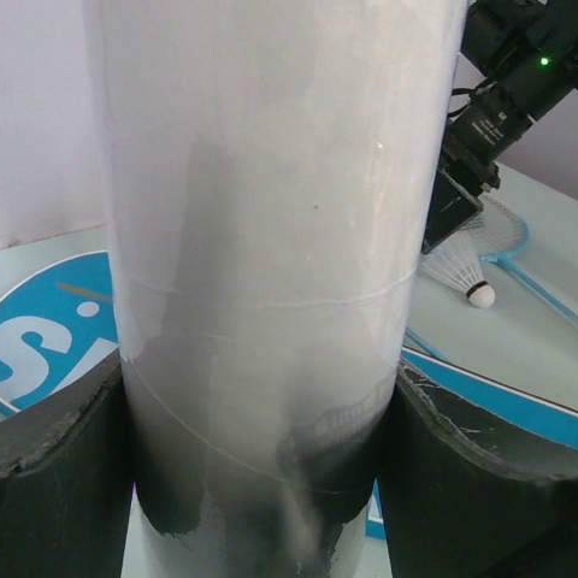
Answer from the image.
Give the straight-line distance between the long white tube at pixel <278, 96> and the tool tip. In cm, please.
Close to 9.4 cm.
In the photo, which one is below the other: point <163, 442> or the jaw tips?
Point <163, 442> appears below the jaw tips in the photo.
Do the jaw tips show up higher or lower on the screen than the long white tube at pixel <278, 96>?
In the image, the jaw tips appear lower than the long white tube at pixel <278, 96>.
